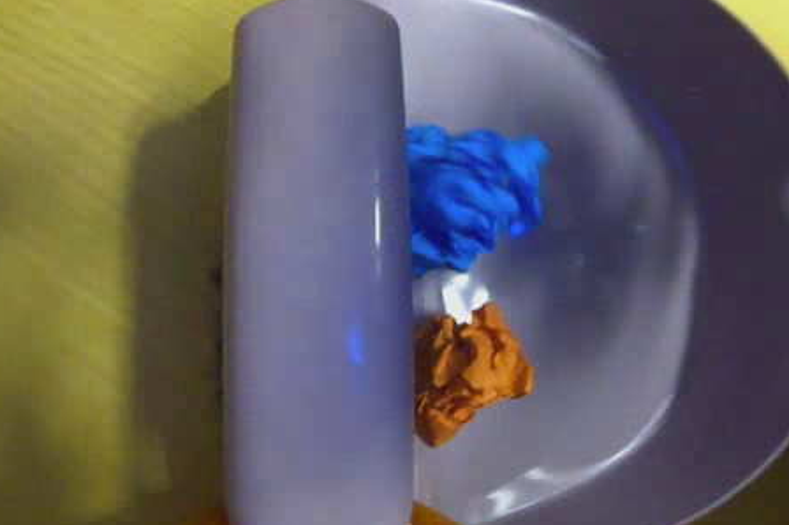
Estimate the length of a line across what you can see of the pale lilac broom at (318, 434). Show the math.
Real span ≈ 3.7 cm
Edges: (223, 436), (410, 434)
Span in pixels = √((410 − 223)² + (436 − 434)²) = 187 px
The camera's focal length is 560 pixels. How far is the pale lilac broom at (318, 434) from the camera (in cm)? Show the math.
Depth = focal length × real span / span in pixels = 560 × 3.7 / 187 = 11.1 cm
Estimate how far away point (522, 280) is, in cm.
16.7
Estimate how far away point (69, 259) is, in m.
0.155
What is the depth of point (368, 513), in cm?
9.7
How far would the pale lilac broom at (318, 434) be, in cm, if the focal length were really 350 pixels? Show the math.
Depth = focal length × real span / span in pixels = 350 × 3.7 / 187 = 6.9 cm
